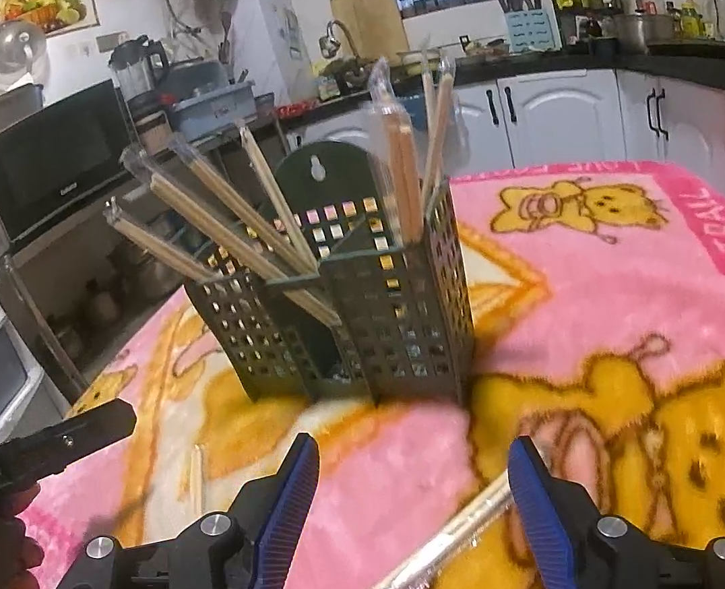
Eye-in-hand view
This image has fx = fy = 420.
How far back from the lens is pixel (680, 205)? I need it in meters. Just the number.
0.371
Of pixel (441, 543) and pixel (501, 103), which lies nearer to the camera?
pixel (441, 543)
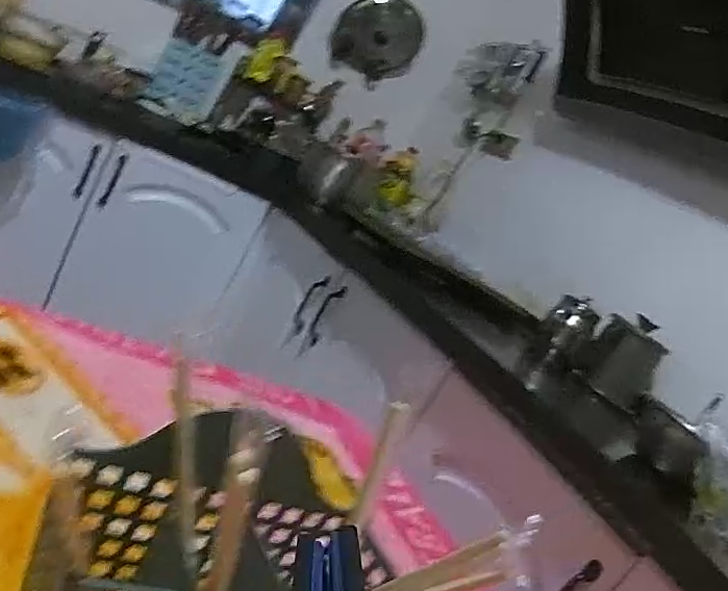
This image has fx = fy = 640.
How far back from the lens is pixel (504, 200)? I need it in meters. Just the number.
1.764
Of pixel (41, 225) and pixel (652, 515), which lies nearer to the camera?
pixel (652, 515)
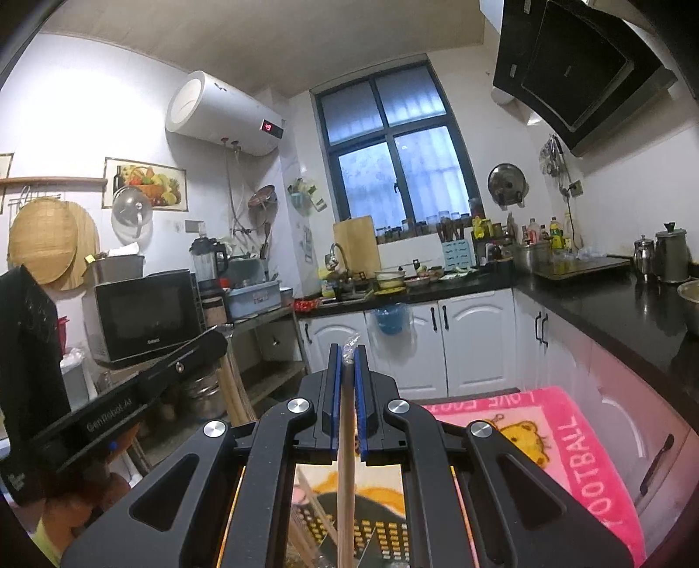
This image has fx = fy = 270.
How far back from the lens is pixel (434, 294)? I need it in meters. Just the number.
1.334
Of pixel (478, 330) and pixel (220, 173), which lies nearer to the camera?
pixel (478, 330)
